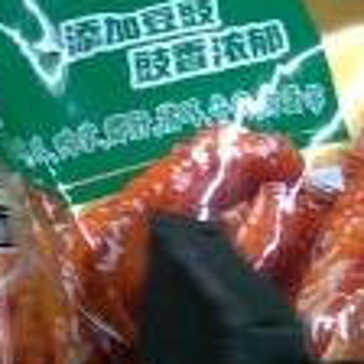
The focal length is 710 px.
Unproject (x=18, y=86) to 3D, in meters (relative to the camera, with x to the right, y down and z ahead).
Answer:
(-0.023, -0.014, 0.099)

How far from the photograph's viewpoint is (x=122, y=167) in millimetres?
98

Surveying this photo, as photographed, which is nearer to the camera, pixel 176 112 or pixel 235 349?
pixel 235 349

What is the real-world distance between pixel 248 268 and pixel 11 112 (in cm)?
3.9

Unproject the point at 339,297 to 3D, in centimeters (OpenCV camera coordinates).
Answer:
(2.0, 1.5, 9.9)

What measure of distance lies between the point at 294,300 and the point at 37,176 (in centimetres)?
3.8

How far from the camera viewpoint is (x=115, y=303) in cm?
9.2

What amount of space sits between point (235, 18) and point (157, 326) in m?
0.06

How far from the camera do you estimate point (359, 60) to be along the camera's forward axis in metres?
0.13

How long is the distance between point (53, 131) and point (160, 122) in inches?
0.60

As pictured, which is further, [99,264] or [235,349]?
[99,264]

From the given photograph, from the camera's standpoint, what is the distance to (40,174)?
95mm

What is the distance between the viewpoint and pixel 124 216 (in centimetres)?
9.5

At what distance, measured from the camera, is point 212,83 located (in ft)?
0.39

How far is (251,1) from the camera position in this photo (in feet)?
0.42

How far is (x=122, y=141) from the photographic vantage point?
10.0 centimetres

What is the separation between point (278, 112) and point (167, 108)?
0.02 metres

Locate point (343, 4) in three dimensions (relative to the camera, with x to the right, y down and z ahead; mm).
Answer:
(26, -30, 135)

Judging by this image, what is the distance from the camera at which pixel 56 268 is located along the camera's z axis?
0.09 m
